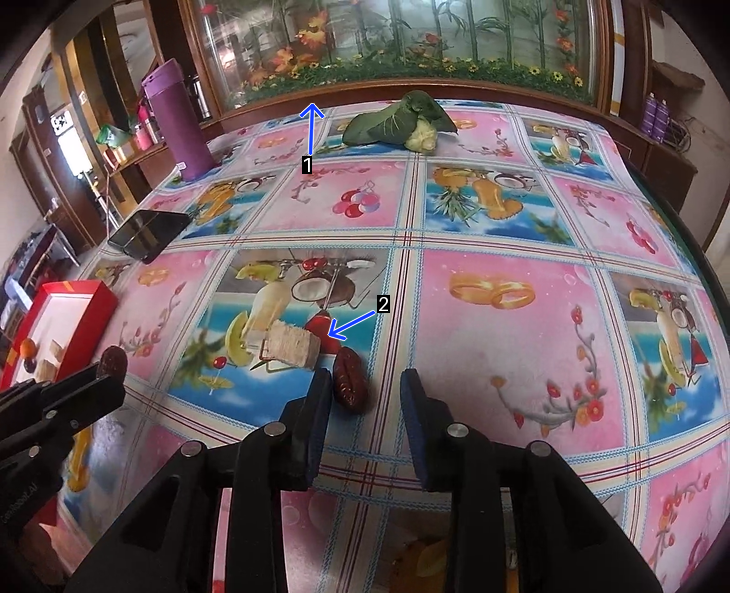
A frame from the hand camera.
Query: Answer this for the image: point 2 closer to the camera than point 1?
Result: Yes.
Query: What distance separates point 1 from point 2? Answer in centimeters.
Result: ~116.4 centimetres.
